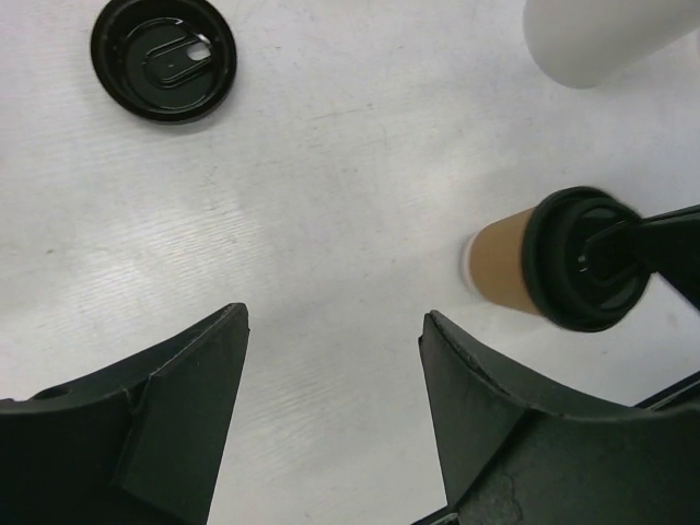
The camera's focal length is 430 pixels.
From pixel (105, 254), how far is pixel (699, 218), in millimeters? A rough figure will do. Leave out the unit.
340
From pixel (179, 354), how far is pixel (307, 76), in millimeters? A rough figure will do. Leave out the unit.
282
From pixel (695, 396), how far is pixel (302, 445), in millimeters? A rough figure will do. Leave out the unit.
374
Find the distance between pixel (88, 395) and the camera. I need it in millimeters. A rough figure will do. Leave out the unit.
72
Distance from camera: which is greater, pixel (695, 396) or pixel (105, 254)?
pixel (695, 396)
What distance is pixel (179, 354) from the camera at, in millimeters? A rough figure will do. Leave out the unit.
97
Tell me the distance from the camera to pixel (307, 76). I need it in millimeters. A rough figure will do. Leave out the unit.
325
camera to pixel (699, 218) distance pls
I need it in millimeters. A rough figure will do. Leave out the unit.
210
